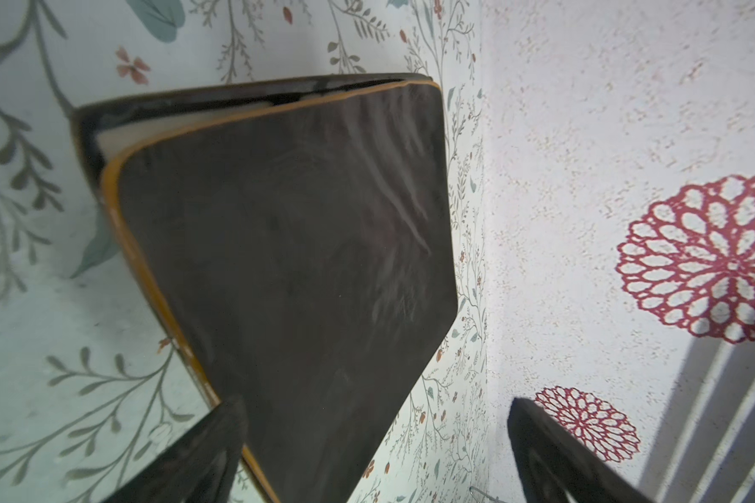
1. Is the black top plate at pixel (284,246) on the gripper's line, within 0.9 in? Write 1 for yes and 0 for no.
0
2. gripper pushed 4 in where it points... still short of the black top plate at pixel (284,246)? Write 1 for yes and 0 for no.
0
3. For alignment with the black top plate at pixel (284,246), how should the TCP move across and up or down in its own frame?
left by 1.6 in / up by 1.3 in
